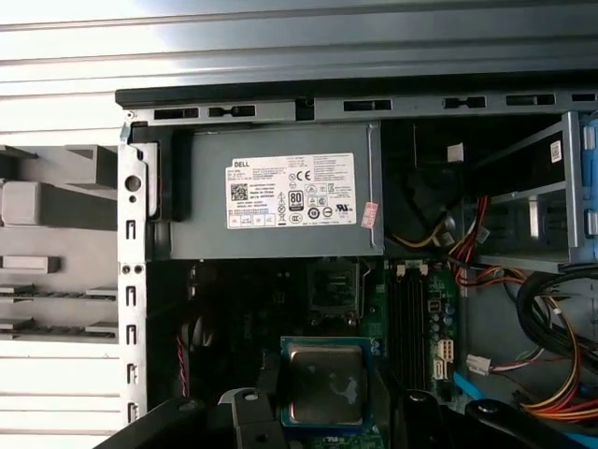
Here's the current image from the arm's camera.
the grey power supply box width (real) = 78 mm.
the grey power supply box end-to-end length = 114 mm.
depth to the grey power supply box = 222 mm.
